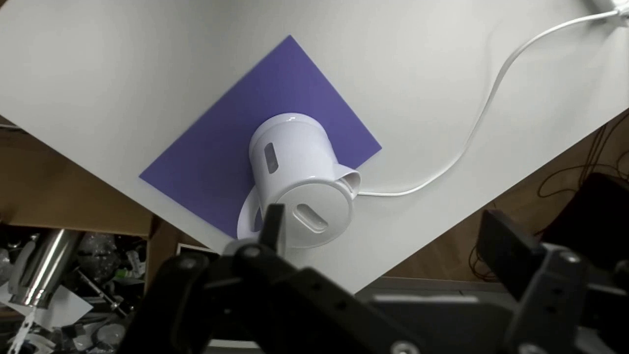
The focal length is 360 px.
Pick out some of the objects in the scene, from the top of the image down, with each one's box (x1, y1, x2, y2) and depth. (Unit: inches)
1. purple square sheet: [140, 36, 381, 238], 23.6 in
2. white electric kettle: [237, 113, 361, 248], 18.2 in
3. shiny metal thermos: [8, 229, 85, 308], 34.1 in

